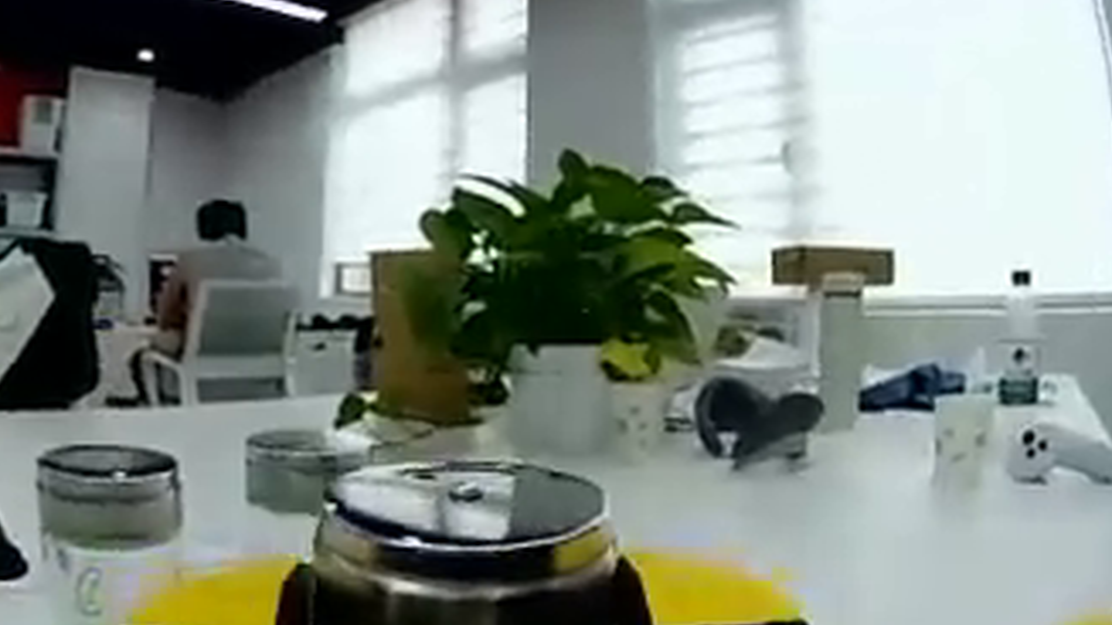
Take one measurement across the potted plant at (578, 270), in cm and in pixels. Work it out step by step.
Real size ≈ 32.3 cm
Opposite edges: (473, 371), (669, 183)
Size in pixels = √((669 - 473)² + (371 - 183)²) = 272 px
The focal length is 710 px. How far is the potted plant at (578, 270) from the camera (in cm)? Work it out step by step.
Depth = focal length × real size / size in pixels = 710 × 32.3 / 272 = 84.3 cm
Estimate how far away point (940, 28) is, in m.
1.80
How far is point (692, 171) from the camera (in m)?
2.50
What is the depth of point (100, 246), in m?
4.46
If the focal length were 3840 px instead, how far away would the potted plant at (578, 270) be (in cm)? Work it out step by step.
Depth = focal length × real size / size in pixels = 3840 × 32.3 / 272 = 456.0 cm
